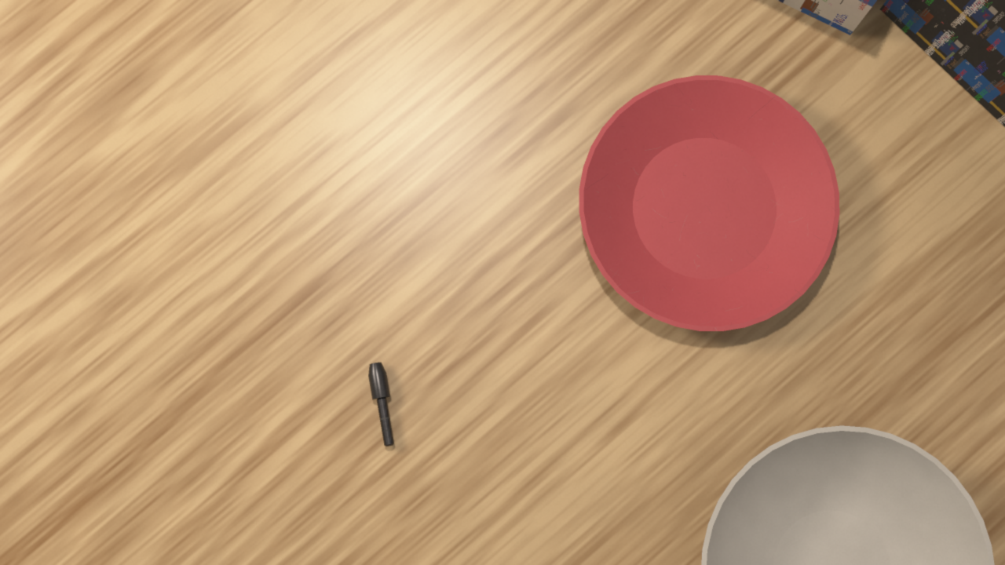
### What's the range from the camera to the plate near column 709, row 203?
About 92.6 cm

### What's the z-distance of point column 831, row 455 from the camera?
About 88.5 cm

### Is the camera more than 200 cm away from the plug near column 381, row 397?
No

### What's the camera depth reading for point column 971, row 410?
About 91.2 cm

